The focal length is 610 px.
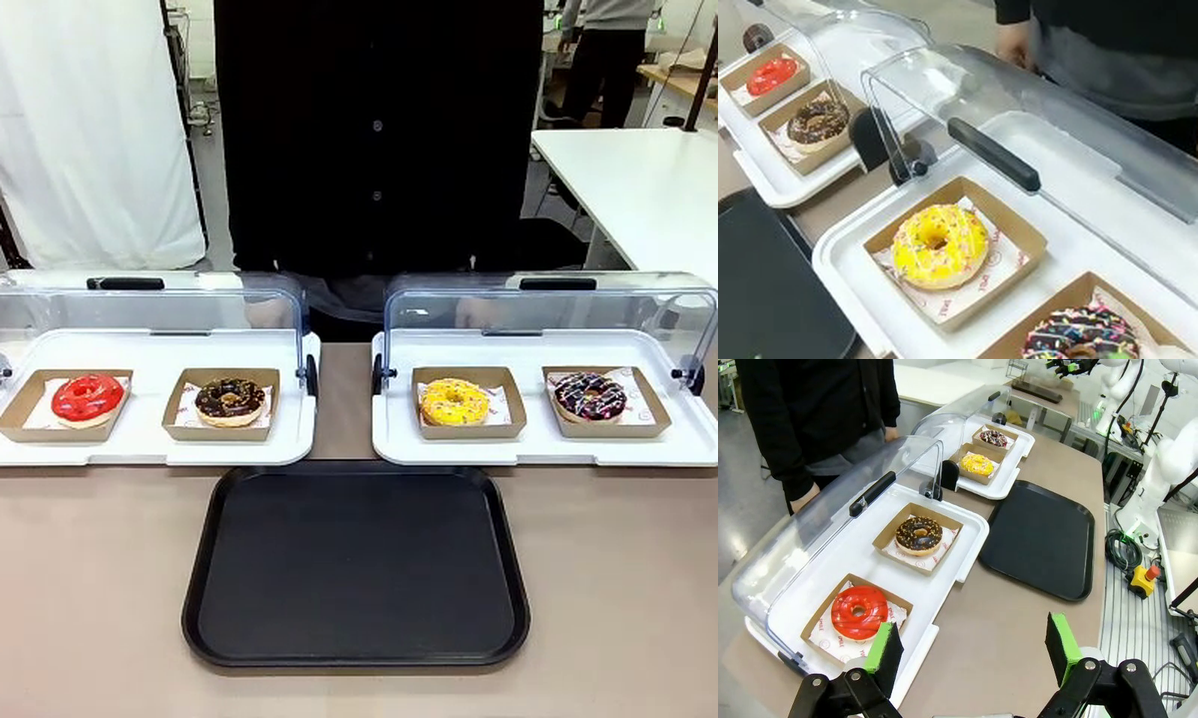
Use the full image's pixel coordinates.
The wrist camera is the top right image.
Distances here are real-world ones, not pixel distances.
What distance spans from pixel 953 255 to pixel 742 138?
0.47 metres

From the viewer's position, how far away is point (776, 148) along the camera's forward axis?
817 mm

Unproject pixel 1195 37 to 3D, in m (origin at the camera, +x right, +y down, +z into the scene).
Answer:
(0.255, -0.150, 0.603)

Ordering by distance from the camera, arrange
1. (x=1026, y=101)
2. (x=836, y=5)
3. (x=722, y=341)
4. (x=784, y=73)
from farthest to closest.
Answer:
(x=784, y=73) > (x=836, y=5) > (x=722, y=341) > (x=1026, y=101)

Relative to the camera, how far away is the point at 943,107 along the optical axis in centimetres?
49.0

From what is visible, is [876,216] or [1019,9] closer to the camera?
[876,216]

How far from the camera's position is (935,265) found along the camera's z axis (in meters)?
0.55

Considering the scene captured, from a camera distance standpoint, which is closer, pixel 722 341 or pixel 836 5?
pixel 722 341

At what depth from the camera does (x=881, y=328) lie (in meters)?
0.55

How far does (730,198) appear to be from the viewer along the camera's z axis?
2.530 ft

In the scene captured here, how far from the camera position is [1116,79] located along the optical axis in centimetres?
71.3

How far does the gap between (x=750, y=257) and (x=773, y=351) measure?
0.485 feet

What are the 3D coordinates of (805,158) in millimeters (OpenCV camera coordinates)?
(-192, -27, 752)

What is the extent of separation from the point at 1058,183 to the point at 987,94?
0.12m

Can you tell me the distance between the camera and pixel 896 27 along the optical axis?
0.65m

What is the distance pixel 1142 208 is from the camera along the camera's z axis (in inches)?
14.56

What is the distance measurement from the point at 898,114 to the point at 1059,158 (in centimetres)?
24.6
